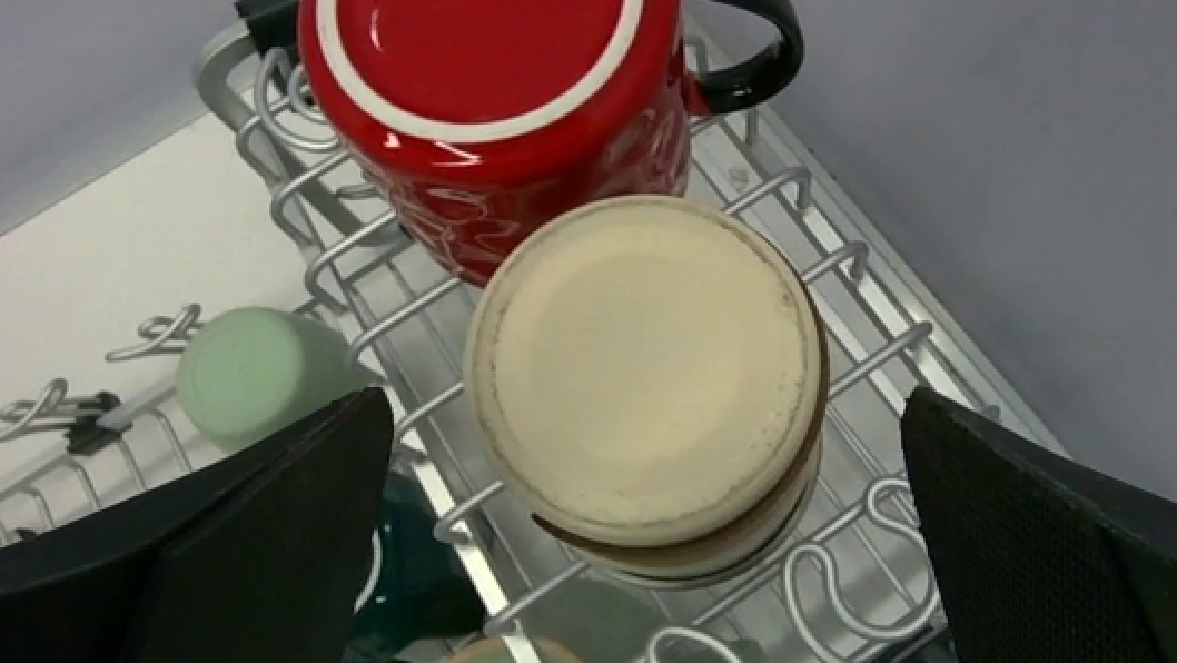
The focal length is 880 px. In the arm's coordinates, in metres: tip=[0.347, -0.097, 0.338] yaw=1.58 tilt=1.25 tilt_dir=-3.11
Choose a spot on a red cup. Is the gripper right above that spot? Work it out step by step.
Red cup: at (492, 41)
Spot straight below the gripper: (642, 389)
Gap right in the picture ≈ -0.031 m
Gap up in the picture ≈ 0.073 m
Picture right, in the arm's axes = (cos(yaw), sin(yaw)) = (cos(1.58), sin(1.58)) = (-0.009, 1.000)
Picture up, in the arm's axes = (-sin(yaw), cos(yaw)) = (-1.000, -0.009)
Move = gap right × picture right + gap up × picture up = -0.031 × (-0.009, 1.000) + 0.073 × (-1.000, -0.009) = (-0.073, -0.032) m
New position = tip + move = (0.347, -0.097) + (-0.073, -0.032) = (0.274, -0.129) m
Distance to move = √((-0.073)² + (-0.032)²) = 0.080 m
Lined up (within 0.02 m)? 0.080 ≥ 0.02, so no
